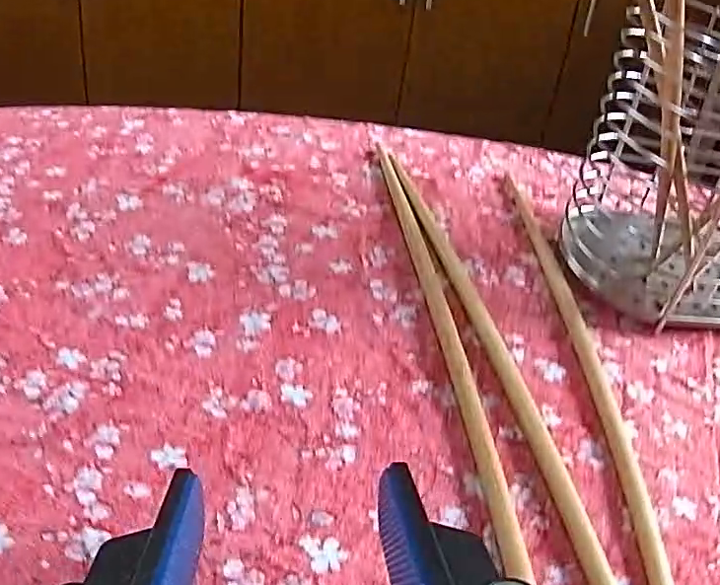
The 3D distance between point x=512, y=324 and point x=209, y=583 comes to six inches.
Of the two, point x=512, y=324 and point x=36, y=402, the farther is point x=512, y=324.
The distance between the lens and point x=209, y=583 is six inches.
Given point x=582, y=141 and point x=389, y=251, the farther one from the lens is point x=582, y=141.
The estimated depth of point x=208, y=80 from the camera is fifty-two inches.
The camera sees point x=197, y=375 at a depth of eight inches.
